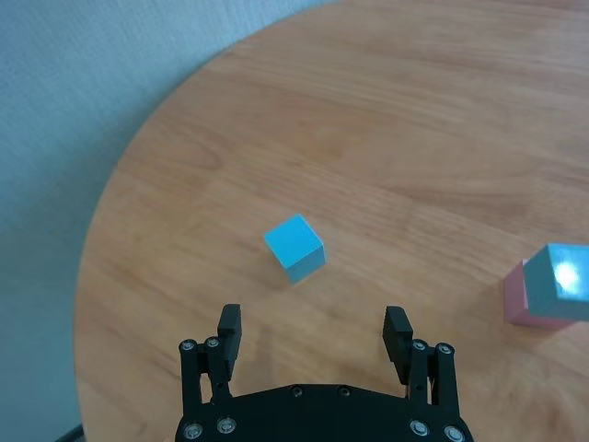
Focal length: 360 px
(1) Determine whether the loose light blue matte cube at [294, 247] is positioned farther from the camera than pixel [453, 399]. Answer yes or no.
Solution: yes
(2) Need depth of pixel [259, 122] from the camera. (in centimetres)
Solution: around 34.8cm
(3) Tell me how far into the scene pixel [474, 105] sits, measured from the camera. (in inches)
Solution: around 12.5in
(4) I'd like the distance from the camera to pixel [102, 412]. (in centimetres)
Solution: around 23.4cm
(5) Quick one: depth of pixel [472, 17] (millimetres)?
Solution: around 377mm
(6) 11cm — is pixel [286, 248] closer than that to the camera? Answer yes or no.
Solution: no
